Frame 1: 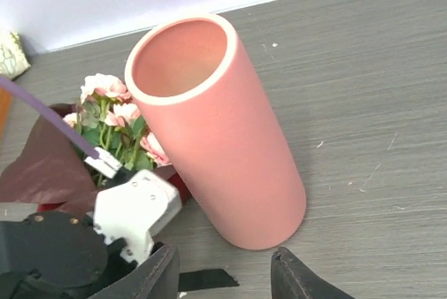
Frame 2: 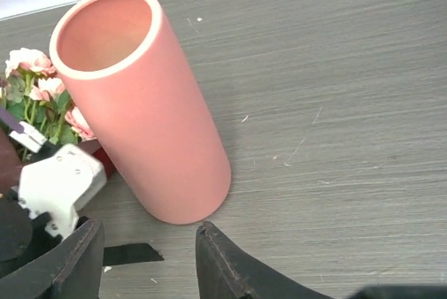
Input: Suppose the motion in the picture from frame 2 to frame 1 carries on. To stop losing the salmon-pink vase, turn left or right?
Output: Right
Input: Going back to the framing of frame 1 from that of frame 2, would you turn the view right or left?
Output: Left
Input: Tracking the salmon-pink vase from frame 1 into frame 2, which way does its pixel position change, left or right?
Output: Left
